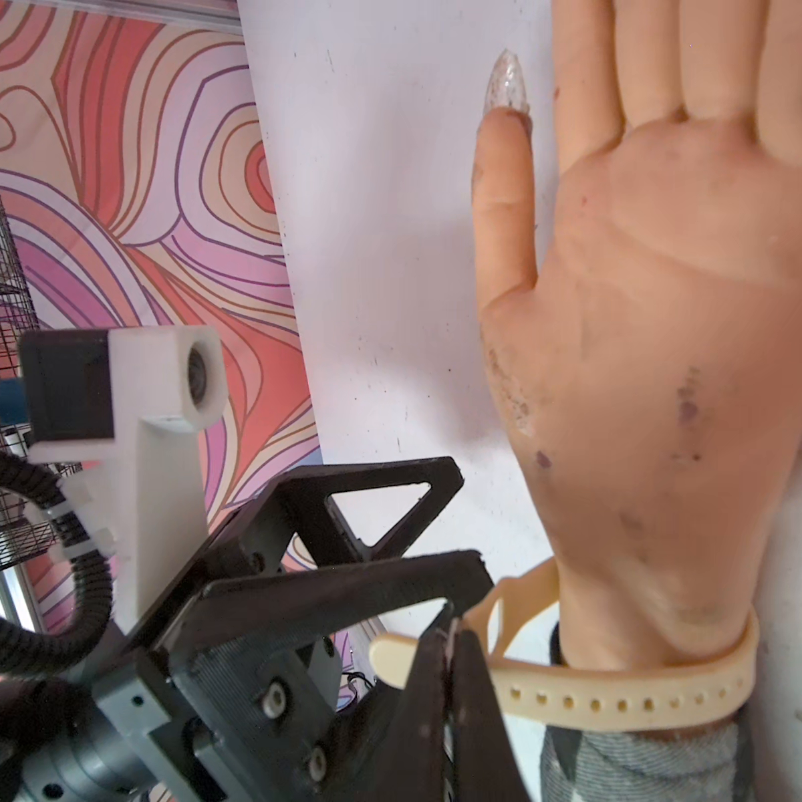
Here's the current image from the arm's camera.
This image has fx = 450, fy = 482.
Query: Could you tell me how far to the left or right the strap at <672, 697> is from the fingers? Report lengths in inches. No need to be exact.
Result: right 2 in
